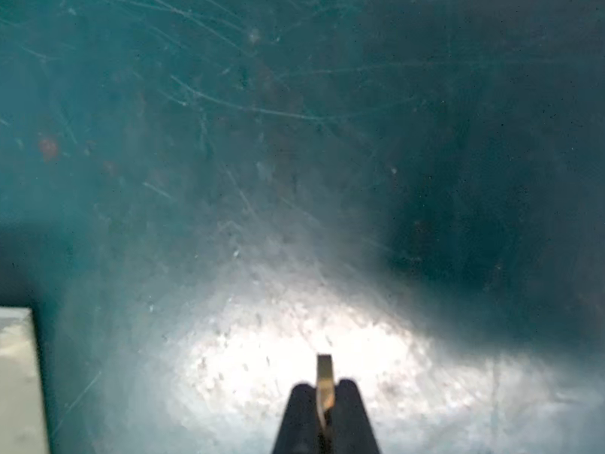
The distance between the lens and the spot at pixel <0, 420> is 15 cm.
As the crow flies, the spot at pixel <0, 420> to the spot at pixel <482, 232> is 14 cm.
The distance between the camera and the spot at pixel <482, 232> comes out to 12 cm.
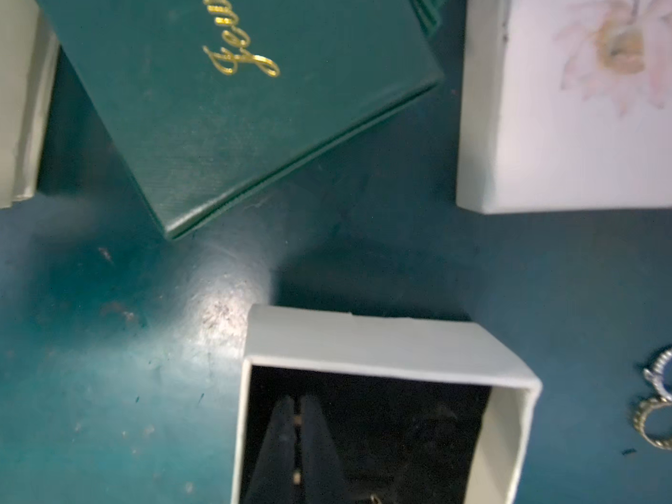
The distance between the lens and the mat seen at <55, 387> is 13 cm.
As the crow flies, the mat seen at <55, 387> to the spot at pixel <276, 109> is 15 cm.
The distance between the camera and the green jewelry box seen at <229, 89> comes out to 8 cm.
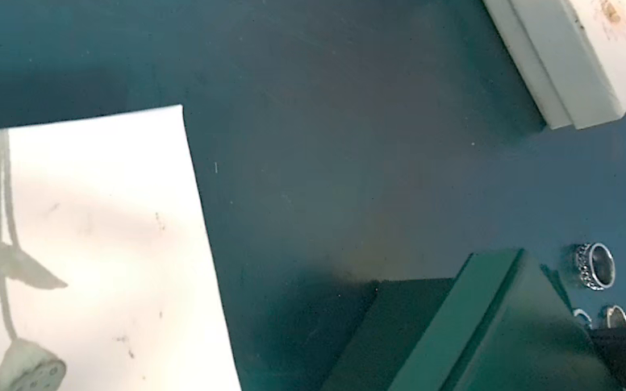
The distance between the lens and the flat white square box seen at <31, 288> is 11 cm.
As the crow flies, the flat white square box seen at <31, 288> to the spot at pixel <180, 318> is 4 cm.
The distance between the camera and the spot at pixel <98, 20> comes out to 17 cm.
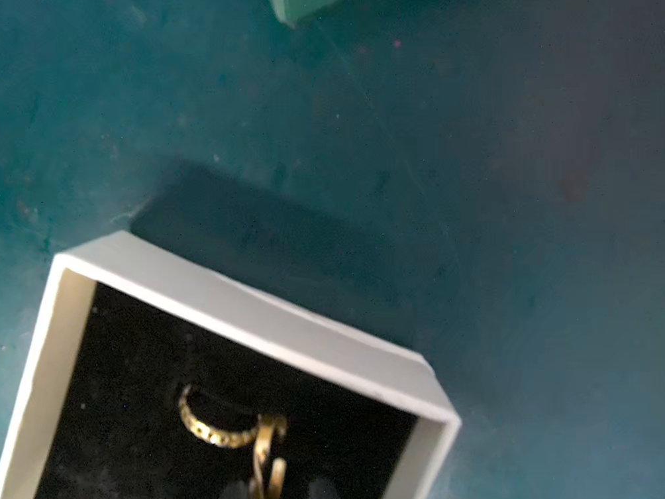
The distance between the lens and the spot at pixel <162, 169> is 11 cm.
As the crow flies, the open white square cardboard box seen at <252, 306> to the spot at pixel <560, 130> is 9 cm.
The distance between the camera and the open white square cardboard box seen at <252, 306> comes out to 11 cm.
